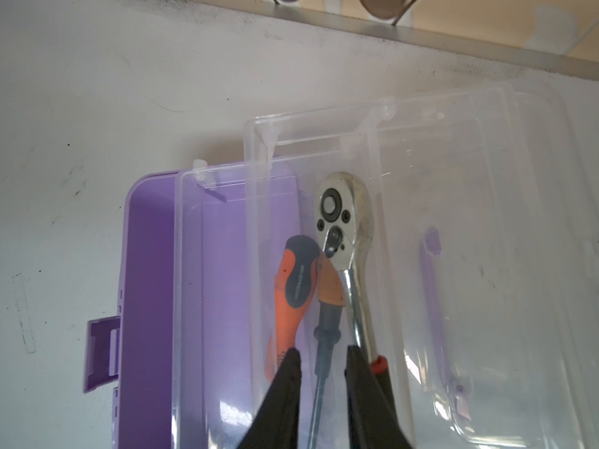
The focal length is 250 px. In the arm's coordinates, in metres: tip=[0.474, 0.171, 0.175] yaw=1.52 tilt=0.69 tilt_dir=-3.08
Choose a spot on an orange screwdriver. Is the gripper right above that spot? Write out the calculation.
Orange screwdriver: pixel (294, 284)
Going straight down, the gripper lands at: (334, 309)
Offset right in the picture ≈ -0.019 m
Offset up in the picture ≈ 0.025 m
Picture right, in the arm's axes = (cos(yaw), sin(yaw)) = (cos(1.52), sin(1.52)) = (0.051, 0.999)
Picture up, in the arm's axes = (-sin(yaw), cos(yaw)) = (-0.999, 0.051)
Move = offset right × picture right + offset up × picture up = -0.019 × (0.051, 0.999) + 0.025 × (-0.999, 0.051) = (-0.026, -0.018) m
Goal = tip + move = (0.474, 0.171) + (-0.026, -0.018) = (0.448, 0.153) m
Distance to move = √((-0.026)² + (-0.018)²) = 0.032 m
Lined up (within 0.02 m)? 0.032 ≥ 0.02, so no
